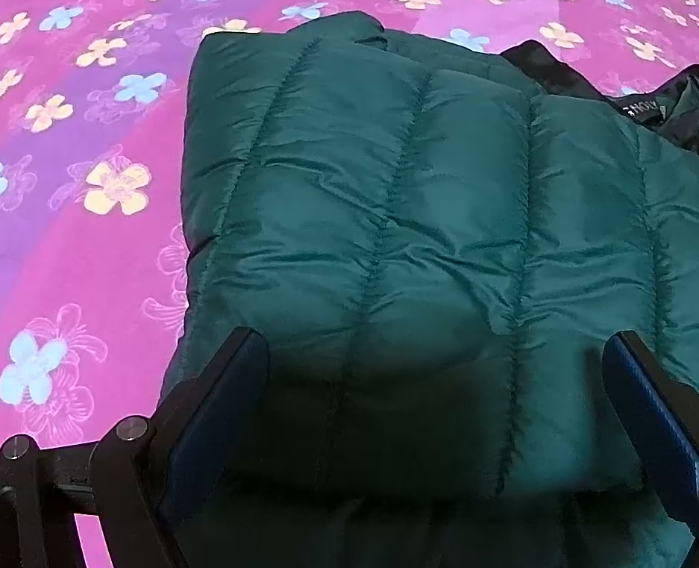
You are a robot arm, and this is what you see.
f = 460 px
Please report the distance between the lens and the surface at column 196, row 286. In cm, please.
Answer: 13.6cm
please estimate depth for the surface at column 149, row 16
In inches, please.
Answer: 12.2in
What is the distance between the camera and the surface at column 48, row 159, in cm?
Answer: 22.9cm
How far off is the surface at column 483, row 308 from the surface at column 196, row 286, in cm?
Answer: 8.6cm
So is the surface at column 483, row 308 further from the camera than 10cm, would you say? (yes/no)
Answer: yes
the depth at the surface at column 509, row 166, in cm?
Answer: 14.6cm
